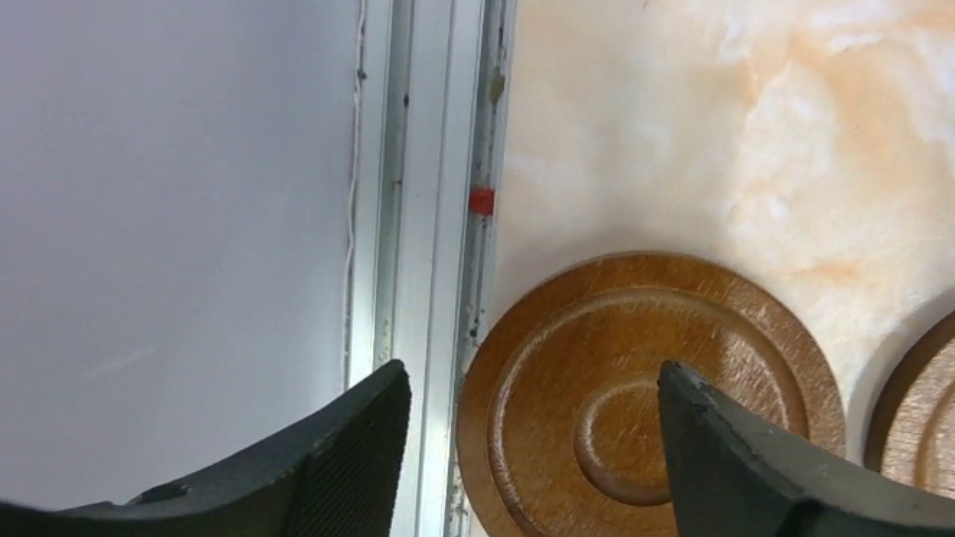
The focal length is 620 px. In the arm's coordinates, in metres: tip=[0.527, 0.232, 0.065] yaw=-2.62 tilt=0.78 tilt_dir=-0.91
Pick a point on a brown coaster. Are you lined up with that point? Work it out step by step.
Brown coaster: at (562, 468)
Where the gripper would land if lowered vertically: (546, 355)
Offset right in the image ≈ 0.004 m
Offset up in the image ≈ -0.035 m
Image right, in the arm's axes = (cos(yaw), sin(yaw)) = (cos(-2.62), sin(-2.62)) = (-0.867, -0.498)
Image up, in the arm's axes = (-sin(yaw), cos(yaw)) = (0.498, -0.867)
Move = offset right × image right + offset up × image up = 0.004 × (-0.867, -0.498) + (-0.035) × (0.498, -0.867) = (-0.021, 0.028) m
New position = tip + move = (0.527, 0.232) + (-0.021, 0.028) = (0.506, 0.260) m
Length of the move = √((-0.021)² + 0.028²) = 0.035 m
Lined up (within 0.02 m)? 0.035 ≥ 0.02, so no
